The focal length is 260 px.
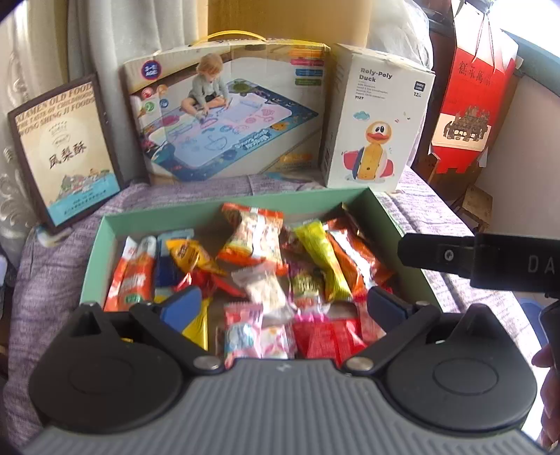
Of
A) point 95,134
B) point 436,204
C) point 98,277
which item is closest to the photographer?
point 98,277

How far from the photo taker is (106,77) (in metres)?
0.278

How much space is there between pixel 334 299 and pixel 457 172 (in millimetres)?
942

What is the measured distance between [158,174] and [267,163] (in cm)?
19.4

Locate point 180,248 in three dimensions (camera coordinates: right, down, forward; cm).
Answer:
(-11.7, 2.7, 28.1)

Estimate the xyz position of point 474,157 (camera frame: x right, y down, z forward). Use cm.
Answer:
(81.5, -28.3, 85.8)

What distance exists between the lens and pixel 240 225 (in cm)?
28.9

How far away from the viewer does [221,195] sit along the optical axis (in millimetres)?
412

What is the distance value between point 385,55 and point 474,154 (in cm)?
83.2

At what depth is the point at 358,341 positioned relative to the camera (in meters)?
0.231

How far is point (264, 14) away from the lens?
0.320 m

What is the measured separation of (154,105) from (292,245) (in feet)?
0.947

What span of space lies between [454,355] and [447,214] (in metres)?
0.488

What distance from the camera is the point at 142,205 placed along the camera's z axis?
1.240 ft

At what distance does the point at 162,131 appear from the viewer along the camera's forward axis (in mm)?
360

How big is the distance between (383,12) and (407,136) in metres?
0.310

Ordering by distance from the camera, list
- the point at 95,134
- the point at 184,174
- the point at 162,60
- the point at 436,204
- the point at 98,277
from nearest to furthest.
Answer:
the point at 98,277, the point at 162,60, the point at 95,134, the point at 184,174, the point at 436,204

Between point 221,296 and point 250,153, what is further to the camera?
point 250,153

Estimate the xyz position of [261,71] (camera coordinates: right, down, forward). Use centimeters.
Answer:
(-3.1, -22.6, 33.7)

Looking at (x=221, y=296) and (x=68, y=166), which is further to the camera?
(x=68, y=166)

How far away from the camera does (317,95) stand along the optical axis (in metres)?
0.381

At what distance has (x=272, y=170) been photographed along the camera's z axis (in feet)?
1.535

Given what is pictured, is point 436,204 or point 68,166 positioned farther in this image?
point 436,204
